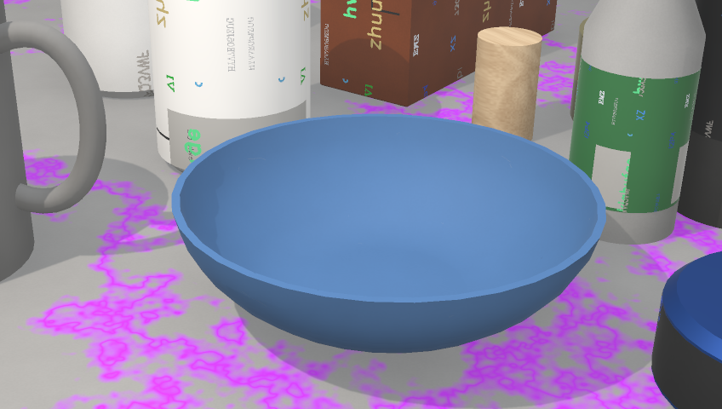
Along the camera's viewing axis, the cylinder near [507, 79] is 537 mm out.
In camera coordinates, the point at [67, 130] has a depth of 560 mm.
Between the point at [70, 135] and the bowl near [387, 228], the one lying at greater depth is the point at [70, 135].
